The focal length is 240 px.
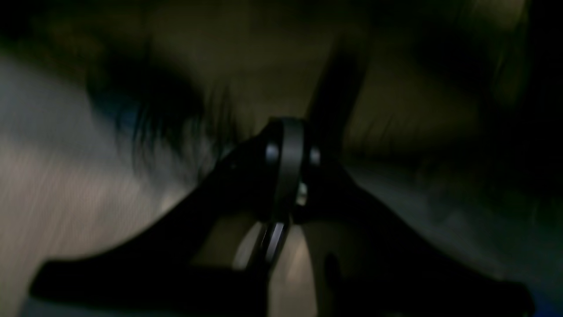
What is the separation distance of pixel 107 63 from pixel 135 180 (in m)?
0.317

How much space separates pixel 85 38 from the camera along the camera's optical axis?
0.614 m

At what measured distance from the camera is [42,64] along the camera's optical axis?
589mm

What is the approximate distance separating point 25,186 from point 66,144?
14.2 centimetres

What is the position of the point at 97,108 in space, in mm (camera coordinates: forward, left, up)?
(608, 484, 133)

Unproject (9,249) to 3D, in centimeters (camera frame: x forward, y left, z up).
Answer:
(58.5, 69.7, -22.3)

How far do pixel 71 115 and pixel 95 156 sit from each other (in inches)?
4.76

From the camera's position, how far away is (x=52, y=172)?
1.963 feet

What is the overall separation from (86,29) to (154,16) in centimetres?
17.5

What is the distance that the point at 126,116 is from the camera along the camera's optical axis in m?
0.623

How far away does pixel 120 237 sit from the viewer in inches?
25.05

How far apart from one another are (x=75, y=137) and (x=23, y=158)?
131mm

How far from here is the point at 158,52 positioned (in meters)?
0.637

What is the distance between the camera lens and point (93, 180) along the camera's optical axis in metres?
0.619

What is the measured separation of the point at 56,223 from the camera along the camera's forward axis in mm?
604

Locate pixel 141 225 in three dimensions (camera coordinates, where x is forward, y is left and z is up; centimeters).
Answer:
(64.6, 39.3, -17.4)

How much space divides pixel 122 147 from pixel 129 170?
2.45 inches

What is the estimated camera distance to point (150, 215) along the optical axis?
64.9 cm
